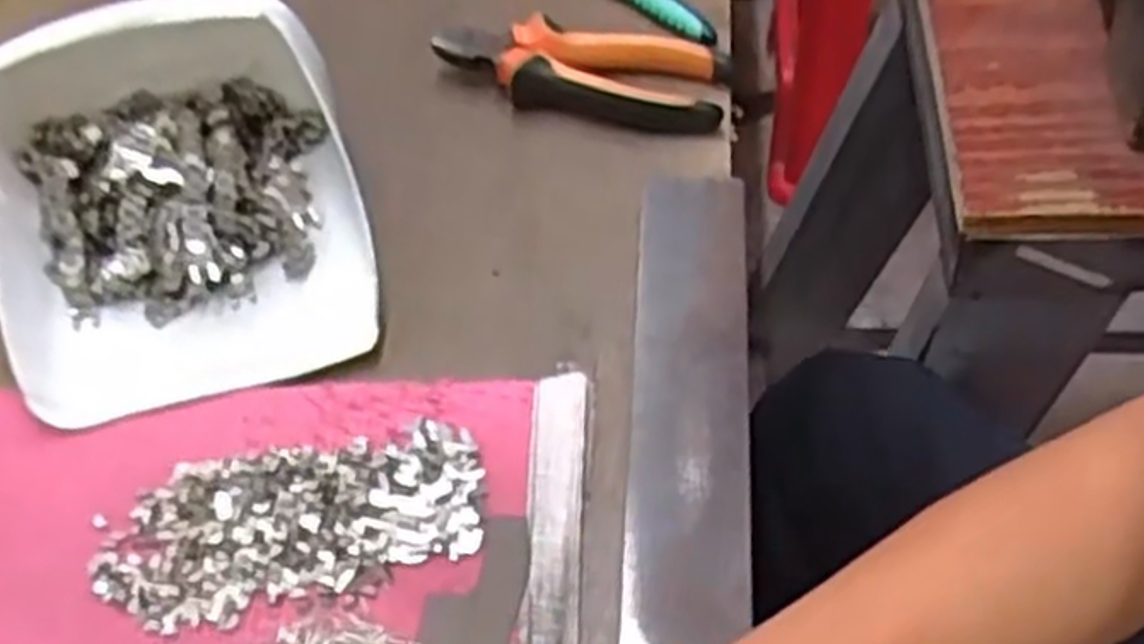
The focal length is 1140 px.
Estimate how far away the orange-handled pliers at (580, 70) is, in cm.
58.7
